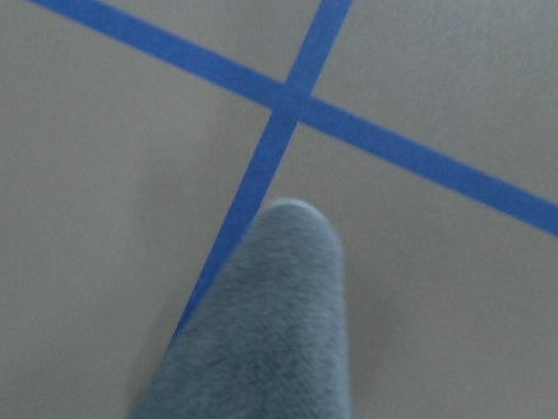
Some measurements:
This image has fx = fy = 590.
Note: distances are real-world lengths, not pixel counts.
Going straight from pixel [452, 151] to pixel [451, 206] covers 0.8 inches.
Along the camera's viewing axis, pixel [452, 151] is 8.3 inches out.
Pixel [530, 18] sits 8.2 inches from the camera.
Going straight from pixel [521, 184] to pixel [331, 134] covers 2.7 inches.
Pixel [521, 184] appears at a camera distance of 8.3 inches.
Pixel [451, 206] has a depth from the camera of 8.3 inches.
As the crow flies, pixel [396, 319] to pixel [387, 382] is 0.9 inches.
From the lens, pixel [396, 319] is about 8.5 inches away.
